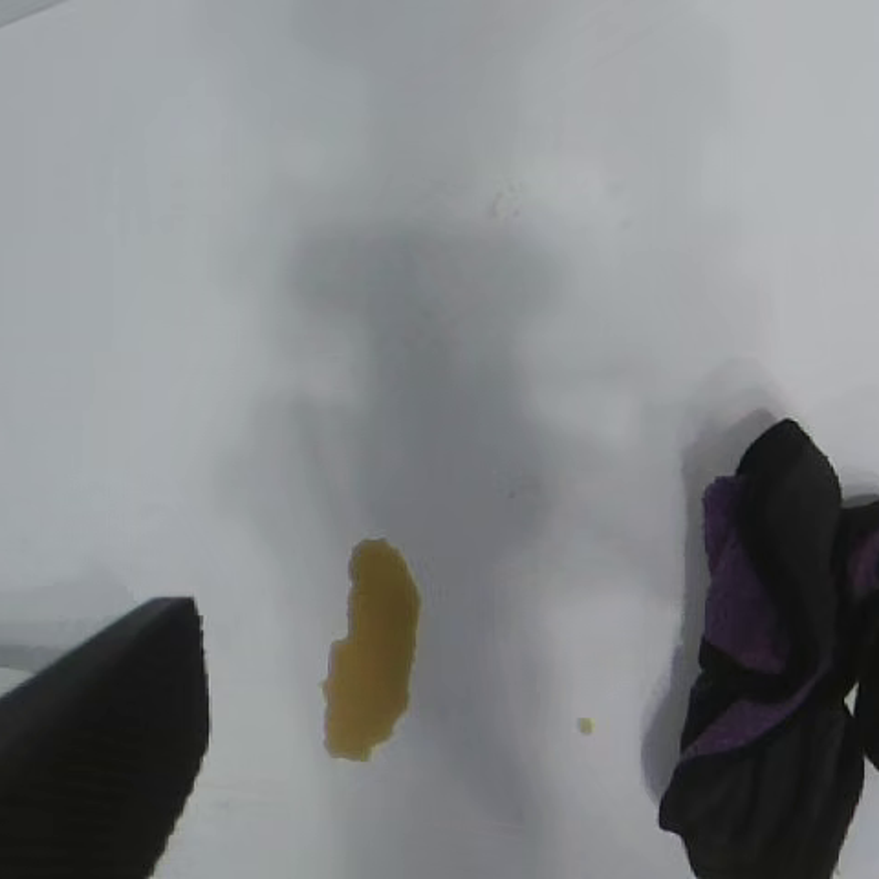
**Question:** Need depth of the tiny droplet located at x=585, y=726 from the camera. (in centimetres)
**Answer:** 29.8 cm.

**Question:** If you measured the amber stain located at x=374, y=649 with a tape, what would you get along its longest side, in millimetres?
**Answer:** 77 mm.

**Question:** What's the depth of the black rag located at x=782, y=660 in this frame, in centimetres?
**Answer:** 24.1 cm.

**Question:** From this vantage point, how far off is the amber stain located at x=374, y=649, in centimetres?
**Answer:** 33.0 cm.

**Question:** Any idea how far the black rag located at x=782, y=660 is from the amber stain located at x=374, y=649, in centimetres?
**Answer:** 15.0 cm.

